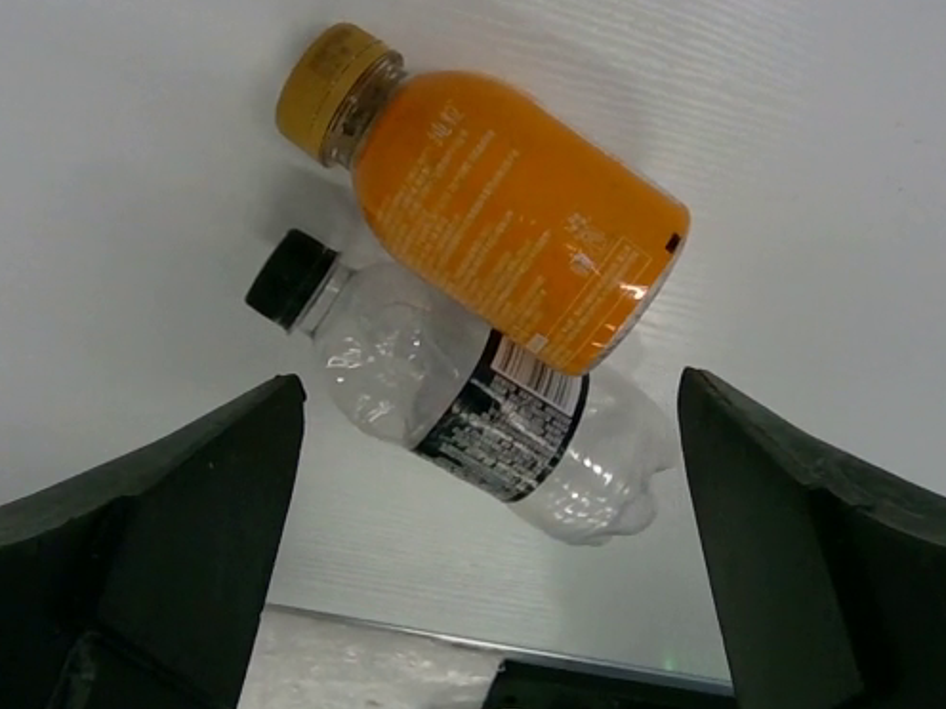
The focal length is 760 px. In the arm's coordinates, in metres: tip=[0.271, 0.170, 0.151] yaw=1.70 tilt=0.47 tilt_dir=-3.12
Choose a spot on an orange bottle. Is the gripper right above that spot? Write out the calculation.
Orange bottle: at (481, 189)
Going straight down, the gripper lands at: (485, 274)
Gap right in the picture ≈ 0.000 m
Gap up in the picture ≈ 0.022 m
Picture right, in the arm's axes = (cos(yaw), sin(yaw)) = (cos(1.70), sin(1.70)) = (-0.129, 0.992)
Picture up, in the arm's axes = (-sin(yaw), cos(yaw)) = (-0.992, -0.129)
Move = gap right × picture right + gap up × picture up = 0.000 × (-0.129, 0.992) + 0.022 × (-0.992, -0.129) = (-0.022, -0.003) m
Goal = tip + move = (0.271, 0.170) + (-0.022, -0.003) = (0.249, 0.167) m
Length of the move = √((-0.022)² + (-0.003)²) = 0.022 m
Lined up (within 0.02 m)? 0.022 ≥ 0.02, so no
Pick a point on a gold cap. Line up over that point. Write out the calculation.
Gold cap: at (336, 60)
Going straight down, the gripper lands at: (485, 274)
Gap right in the picture ≈ -0.039 m
Gap up in the picture ≈ 0.054 m
Picture right, in the arm's axes = (cos(yaw), sin(yaw)) = (cos(1.70), sin(1.70)) = (-0.129, 0.992)
Picture up, in the arm's axes = (-sin(yaw), cos(yaw)) = (-0.992, -0.129)
Move = gap right × picture right + gap up × picture up = -0.039 × (-0.129, 0.992) + 0.054 × (-0.992, -0.129) = (-0.049, -0.046) m
Goal = tip + move = (0.271, 0.170) + (-0.049, -0.046) = (0.222, 0.124) m
Length of the move = √((-0.049)² + (-0.046)²) = 0.067 m
Lined up to begin with (within 0.02 m)? 0.067 ≥ 0.02, so no
